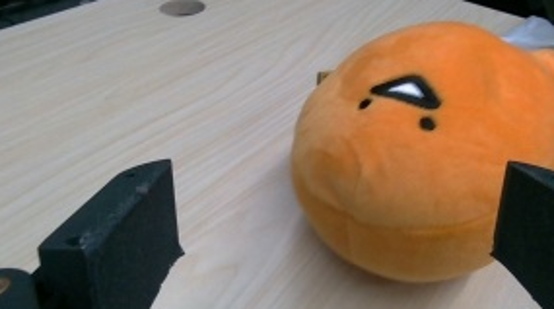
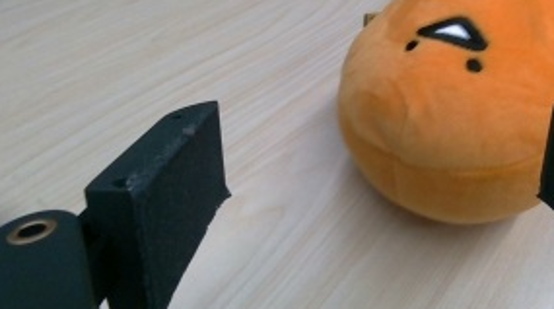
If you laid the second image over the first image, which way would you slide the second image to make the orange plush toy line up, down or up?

down

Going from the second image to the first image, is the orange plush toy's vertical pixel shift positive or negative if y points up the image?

negative

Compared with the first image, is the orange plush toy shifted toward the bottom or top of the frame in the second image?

top

